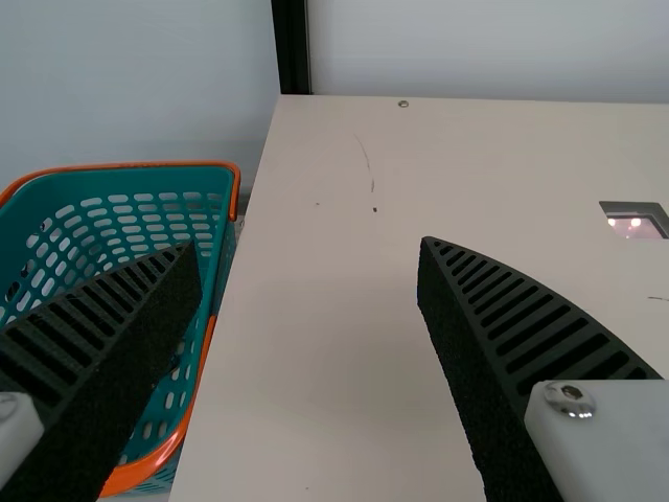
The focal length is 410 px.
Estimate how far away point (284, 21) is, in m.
0.495
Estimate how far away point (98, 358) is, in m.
0.082
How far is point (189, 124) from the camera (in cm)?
65.3
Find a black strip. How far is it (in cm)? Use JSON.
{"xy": [298, 75], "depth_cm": 54.7}
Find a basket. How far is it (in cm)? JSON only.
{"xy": [77, 222], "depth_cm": 55.5}
